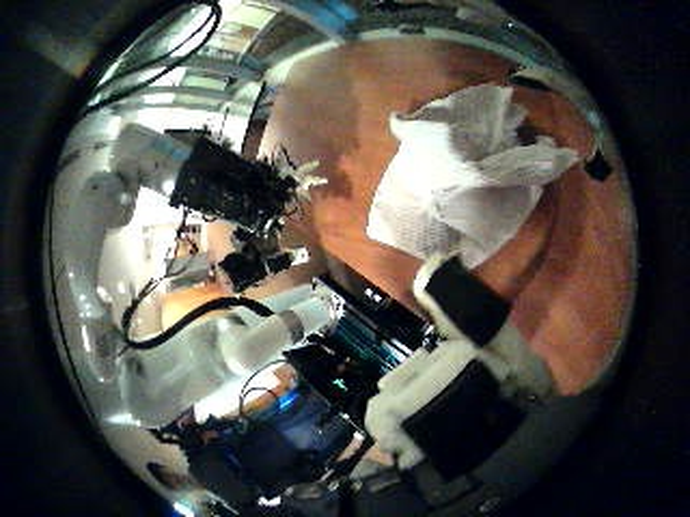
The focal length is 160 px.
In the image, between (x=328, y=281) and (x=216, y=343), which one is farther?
(x=328, y=281)

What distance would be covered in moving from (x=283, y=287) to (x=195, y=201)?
6.613 feet

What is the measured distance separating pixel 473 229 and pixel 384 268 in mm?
174

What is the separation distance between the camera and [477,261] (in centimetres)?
17.8

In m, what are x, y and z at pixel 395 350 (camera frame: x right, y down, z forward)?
(0.148, 0.253, 0.379)

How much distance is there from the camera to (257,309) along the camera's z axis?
409 millimetres

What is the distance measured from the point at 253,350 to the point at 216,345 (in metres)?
0.090

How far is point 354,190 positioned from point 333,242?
0.427 feet

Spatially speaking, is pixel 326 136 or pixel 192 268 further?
pixel 192 268

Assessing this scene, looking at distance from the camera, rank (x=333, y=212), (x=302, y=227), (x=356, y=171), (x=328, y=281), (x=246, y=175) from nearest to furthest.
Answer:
(x=246, y=175)
(x=356, y=171)
(x=333, y=212)
(x=302, y=227)
(x=328, y=281)

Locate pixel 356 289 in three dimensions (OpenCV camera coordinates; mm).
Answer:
(136, 279, 1268)

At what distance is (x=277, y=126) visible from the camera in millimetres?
474

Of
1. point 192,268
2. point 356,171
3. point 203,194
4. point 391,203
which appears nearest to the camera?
point 203,194

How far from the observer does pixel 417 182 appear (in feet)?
0.754

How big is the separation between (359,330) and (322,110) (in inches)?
24.56

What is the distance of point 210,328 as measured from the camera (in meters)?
0.296

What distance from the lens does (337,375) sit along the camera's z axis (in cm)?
46.0

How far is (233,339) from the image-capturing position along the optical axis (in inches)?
11.17

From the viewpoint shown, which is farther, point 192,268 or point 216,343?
point 192,268

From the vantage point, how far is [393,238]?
0.281 metres

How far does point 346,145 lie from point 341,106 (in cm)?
11.7

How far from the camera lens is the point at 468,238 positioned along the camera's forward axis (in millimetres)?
190

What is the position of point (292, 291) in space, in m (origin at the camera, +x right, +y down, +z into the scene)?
(-0.377, 0.298, 1.250)
